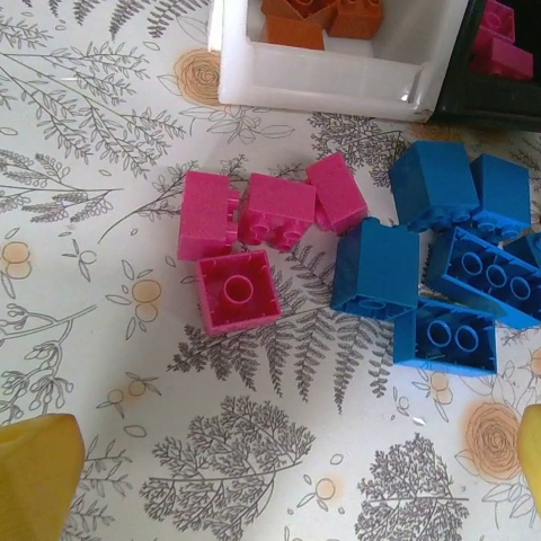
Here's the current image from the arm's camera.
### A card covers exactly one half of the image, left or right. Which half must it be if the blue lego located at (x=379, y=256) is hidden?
right

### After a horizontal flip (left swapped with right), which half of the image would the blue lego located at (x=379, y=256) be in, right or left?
left

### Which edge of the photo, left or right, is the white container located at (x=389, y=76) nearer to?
right

